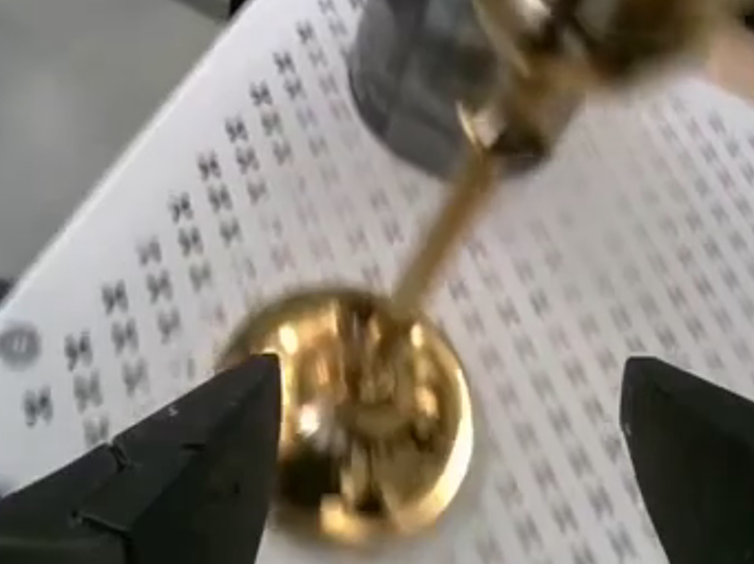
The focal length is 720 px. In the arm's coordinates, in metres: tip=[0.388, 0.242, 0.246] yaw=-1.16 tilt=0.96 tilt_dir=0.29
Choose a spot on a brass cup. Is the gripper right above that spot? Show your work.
Brass cup: pixel (379, 430)
Where the gripper would land: (387, 525)
Gap right in the image ~ -0.004 m
Gap up in the image ~ 0.021 m
Image right, in the arm's axes = (cos(yaw), sin(yaw)) = (cos(-1.16), sin(-1.16)) = (0.399, -0.917)
Image up, in the arm's axes = (-sin(yaw), cos(yaw)) = (0.917, 0.399)
Move = gap right * image right + gap up * image up = -0.004 * (0.399, -0.917) + 0.021 * (0.917, 0.399) = (0.018, 0.012) m
New position = tip + move = (0.388, 0.242) + (0.018, 0.012) = (0.406, 0.254) m
Length of the move = sqrt(0.018**2 + 0.012**2) = 0.022 m
Lined up (within 0.02 m)? 0.022 >= 0.02, so no
